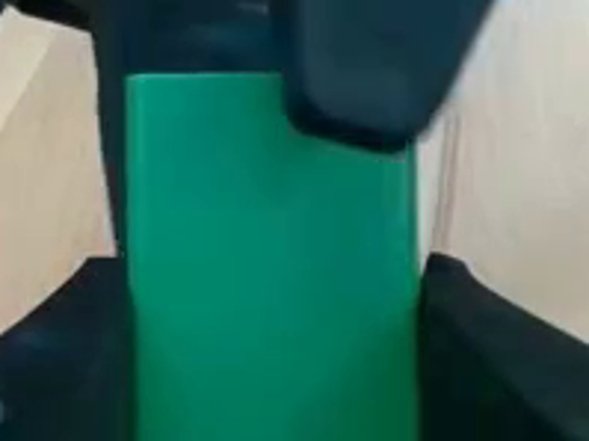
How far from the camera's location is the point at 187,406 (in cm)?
9.6

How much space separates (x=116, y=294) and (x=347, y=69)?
0.033 meters

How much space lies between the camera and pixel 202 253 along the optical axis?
9.6cm

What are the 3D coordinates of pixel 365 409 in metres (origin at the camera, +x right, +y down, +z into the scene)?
(0.007, 0.019, 0.099)

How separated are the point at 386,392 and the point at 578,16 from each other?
0.266 meters

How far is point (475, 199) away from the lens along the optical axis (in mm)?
287

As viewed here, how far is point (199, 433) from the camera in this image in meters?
0.096

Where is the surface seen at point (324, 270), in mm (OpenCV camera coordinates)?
(3, 5, 98)

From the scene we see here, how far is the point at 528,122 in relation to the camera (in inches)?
11.98

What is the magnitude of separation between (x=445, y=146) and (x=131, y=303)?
0.225 metres

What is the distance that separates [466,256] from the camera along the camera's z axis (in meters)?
0.273

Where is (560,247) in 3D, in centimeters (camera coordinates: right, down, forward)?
(7.0, 0.6, 26.7)

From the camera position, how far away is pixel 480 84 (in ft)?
1.060

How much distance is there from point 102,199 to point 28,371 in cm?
26.4

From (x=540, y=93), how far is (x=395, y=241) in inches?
8.99

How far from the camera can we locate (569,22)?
0.334 m

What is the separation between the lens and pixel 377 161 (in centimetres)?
9.8

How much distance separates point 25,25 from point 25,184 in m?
0.128
